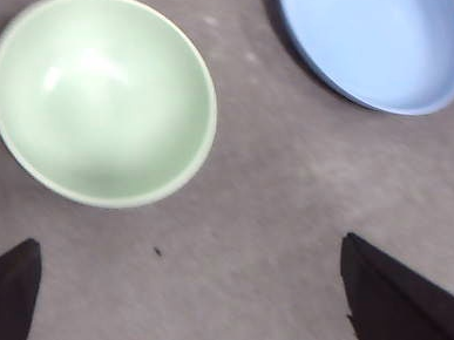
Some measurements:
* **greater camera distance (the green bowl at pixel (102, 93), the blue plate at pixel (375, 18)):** blue plate
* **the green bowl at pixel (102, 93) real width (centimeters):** 14.0
